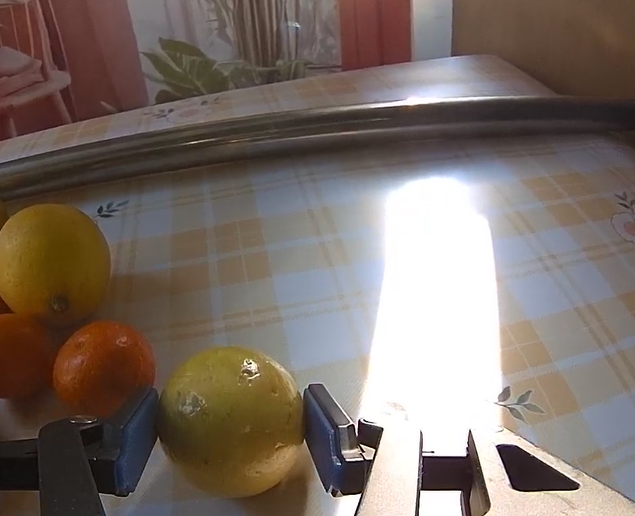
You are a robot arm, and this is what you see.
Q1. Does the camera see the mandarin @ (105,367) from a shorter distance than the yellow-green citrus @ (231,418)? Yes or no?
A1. No

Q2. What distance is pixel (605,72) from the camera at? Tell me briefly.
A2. Roughly 44 cm.

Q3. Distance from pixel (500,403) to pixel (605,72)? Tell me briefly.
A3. Around 42 cm.

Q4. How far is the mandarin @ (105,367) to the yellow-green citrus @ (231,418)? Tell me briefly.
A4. Close to 7 cm.

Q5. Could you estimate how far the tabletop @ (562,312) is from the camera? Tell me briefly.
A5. Roughly 21 cm.

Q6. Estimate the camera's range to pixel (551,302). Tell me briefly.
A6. 22 cm.

